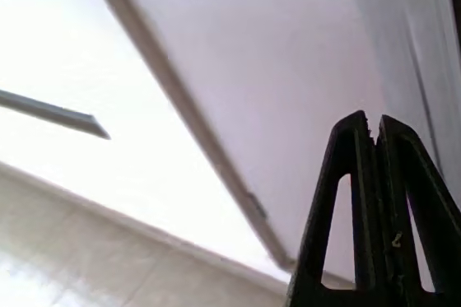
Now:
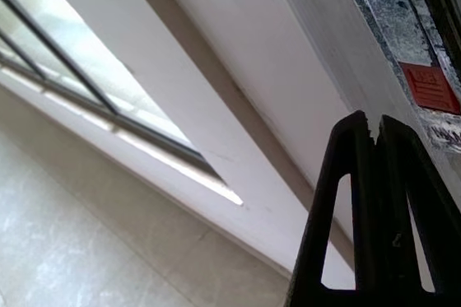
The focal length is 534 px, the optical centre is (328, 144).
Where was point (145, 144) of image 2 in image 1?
[2, 109]
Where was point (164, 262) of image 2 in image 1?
[23, 243]
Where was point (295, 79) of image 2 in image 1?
out of view
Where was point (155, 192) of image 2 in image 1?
[11, 176]
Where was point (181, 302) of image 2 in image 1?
[45, 280]
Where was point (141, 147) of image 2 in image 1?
out of view
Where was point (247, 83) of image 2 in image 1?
out of view
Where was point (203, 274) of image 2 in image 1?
[70, 250]
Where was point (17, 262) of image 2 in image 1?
out of view
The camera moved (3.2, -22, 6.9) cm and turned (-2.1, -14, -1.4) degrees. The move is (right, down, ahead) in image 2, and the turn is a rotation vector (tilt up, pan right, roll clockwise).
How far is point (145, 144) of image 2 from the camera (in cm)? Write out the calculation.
Match in image 1: (2, 109)
Lens distortion: small
Without the rotation = (2, 109) rotated by (2.1, 14, 1.4) degrees = (161, 88)
Parallax in y = 88 − 144 = -56 px
Pixels from centre = 88 − 144 = -56 px
Depth = (focal length × move down − pixels from centre × move ahead) / parallax = (534 × (-22) − (-56) × 6.9) / (-56) = (-11748 − (-386.4)) / (-56) = -11361.6 / (-56) = 202.9 cm
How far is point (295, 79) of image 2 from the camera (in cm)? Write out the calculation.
Match in image 1: out of view, so can't triangulate
Depth by eye ≈ 75.3 cm
